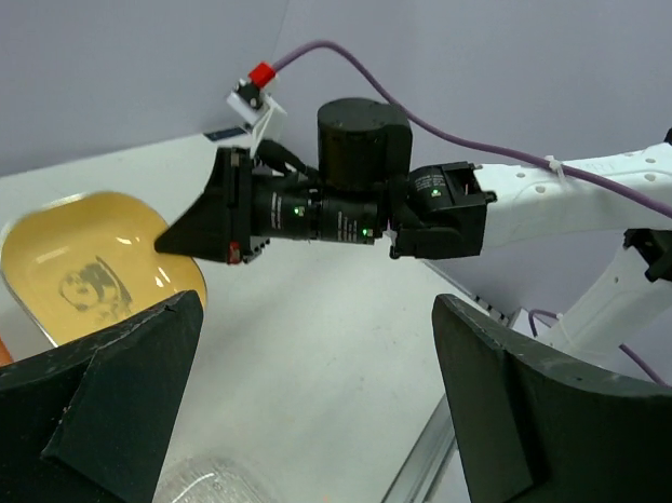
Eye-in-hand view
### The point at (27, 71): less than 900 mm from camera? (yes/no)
Yes.

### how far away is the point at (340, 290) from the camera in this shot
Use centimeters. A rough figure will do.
Estimated at 72 cm.

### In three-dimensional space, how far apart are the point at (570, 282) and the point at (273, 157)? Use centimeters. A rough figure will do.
~67 cm

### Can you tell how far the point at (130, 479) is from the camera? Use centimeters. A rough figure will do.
10 cm, roughly.

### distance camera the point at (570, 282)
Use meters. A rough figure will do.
I'd estimate 0.80 m.

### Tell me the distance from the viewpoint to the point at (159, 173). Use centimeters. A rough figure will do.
About 76 cm.

